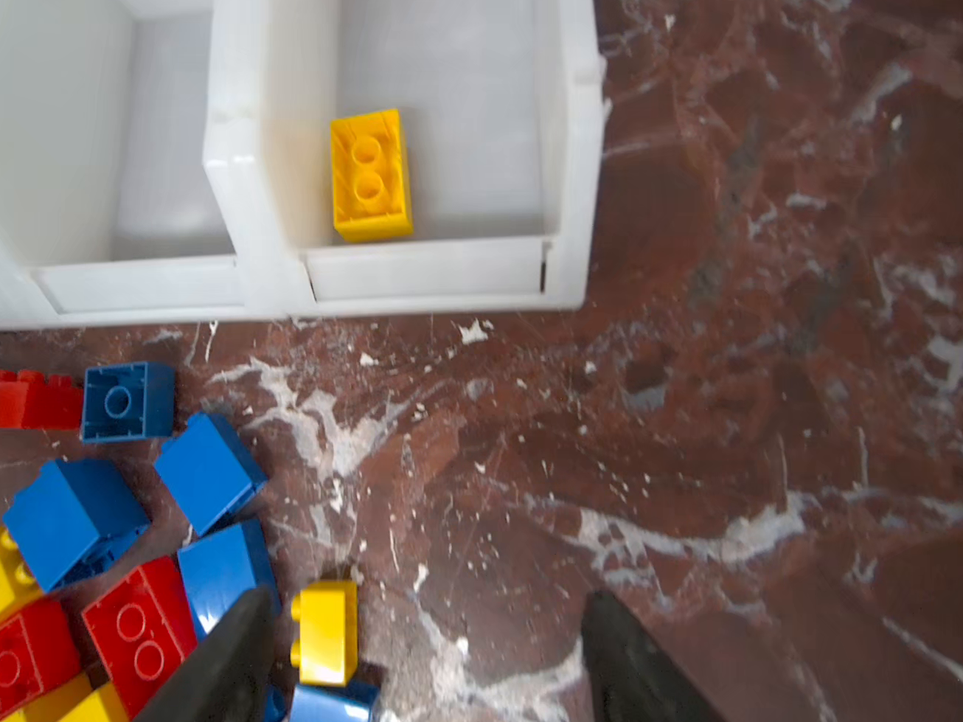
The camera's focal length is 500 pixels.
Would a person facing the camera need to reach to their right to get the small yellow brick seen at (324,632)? yes
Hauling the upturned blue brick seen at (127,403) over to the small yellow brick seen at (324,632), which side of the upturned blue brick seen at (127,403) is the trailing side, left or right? left
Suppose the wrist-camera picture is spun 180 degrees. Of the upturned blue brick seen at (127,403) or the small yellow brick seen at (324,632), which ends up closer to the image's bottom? the upturned blue brick
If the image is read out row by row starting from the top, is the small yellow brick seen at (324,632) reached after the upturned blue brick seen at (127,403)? yes
